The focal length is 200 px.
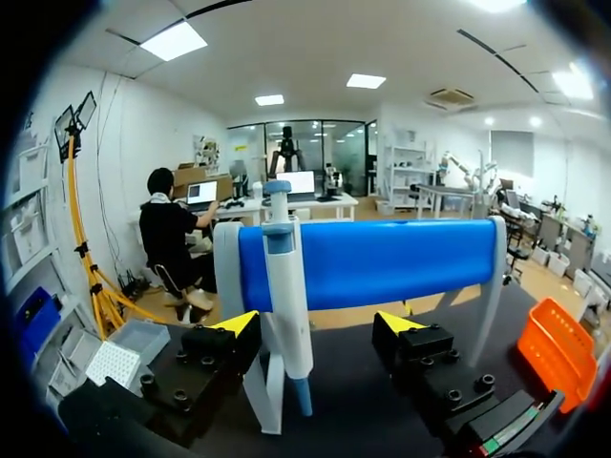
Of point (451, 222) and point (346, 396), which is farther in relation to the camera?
point (346, 396)

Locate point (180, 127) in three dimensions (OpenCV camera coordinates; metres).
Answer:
(-2.398, -1.989, 2.612)

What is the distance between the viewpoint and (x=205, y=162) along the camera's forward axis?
12.259 ft

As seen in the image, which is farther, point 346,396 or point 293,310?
point 346,396

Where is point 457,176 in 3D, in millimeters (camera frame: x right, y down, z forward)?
(3609, -1575, 4059)

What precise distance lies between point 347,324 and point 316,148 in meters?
5.07

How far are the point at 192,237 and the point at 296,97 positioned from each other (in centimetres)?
367.5

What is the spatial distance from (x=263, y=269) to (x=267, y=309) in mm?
35

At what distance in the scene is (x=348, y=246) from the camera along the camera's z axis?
152mm

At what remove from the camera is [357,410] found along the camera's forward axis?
21.4cm

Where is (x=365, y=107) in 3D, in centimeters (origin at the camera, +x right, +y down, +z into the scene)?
(128.6, -342.1, 435.7)

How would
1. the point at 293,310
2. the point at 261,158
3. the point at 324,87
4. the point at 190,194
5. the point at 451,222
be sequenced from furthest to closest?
the point at 261,158 → the point at 324,87 → the point at 190,194 → the point at 451,222 → the point at 293,310

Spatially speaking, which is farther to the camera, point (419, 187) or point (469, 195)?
point (419, 187)

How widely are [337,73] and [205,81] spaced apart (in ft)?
7.14

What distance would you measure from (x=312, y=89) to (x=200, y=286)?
13.033 ft

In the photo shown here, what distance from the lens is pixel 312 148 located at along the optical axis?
530.1cm

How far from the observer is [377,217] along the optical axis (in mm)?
3857

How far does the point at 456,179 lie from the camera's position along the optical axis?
4094mm

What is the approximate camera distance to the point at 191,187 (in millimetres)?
1717

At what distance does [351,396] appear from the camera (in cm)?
24.0

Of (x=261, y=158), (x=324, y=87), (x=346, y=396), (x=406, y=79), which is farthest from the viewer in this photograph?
(x=261, y=158)

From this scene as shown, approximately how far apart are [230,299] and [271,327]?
133mm

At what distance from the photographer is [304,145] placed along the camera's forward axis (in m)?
5.26
